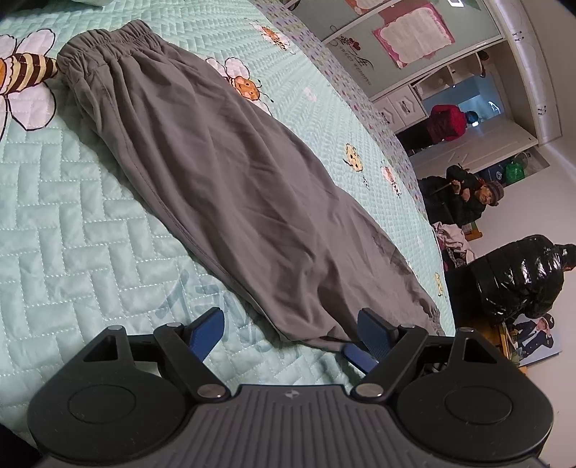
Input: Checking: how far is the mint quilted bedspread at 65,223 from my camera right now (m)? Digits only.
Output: 0.117
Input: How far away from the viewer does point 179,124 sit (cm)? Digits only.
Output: 17.7
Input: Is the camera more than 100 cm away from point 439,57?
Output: Yes.
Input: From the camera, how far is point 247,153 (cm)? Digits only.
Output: 23.1
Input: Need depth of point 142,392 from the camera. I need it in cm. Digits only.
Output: 5.4
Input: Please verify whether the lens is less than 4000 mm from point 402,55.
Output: Yes.
